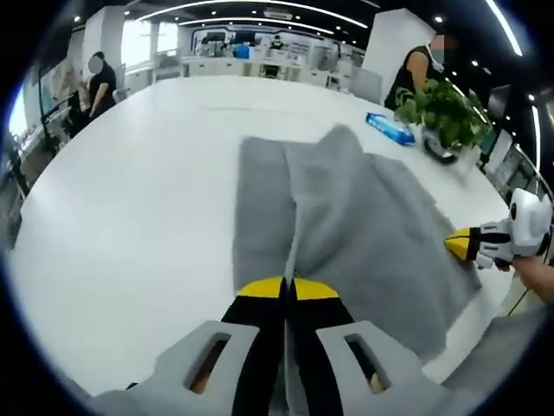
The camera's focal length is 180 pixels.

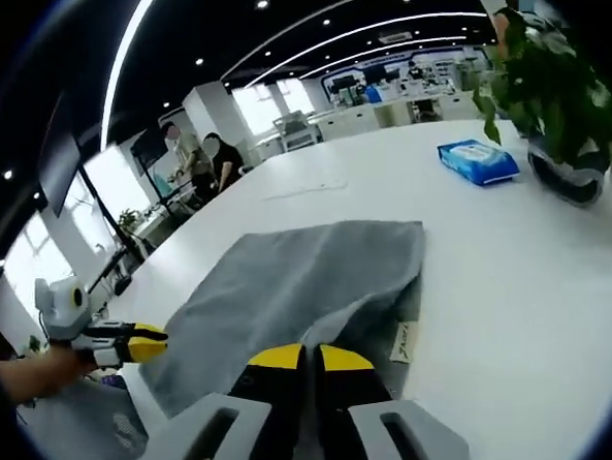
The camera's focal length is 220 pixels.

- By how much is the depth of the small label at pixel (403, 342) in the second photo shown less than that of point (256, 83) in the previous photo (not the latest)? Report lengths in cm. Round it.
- 59 cm
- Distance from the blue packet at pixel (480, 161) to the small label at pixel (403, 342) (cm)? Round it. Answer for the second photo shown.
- around 32 cm
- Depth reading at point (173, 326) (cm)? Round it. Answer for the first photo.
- around 10 cm
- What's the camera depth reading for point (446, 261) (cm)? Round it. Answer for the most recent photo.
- around 20 cm
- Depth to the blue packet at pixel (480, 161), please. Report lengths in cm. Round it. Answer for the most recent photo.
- around 27 cm
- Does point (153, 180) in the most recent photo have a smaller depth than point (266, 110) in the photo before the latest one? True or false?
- false
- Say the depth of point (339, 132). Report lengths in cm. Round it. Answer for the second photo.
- around 256 cm
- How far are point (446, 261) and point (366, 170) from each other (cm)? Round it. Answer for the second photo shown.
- around 34 cm
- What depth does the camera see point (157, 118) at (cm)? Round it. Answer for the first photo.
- around 35 cm
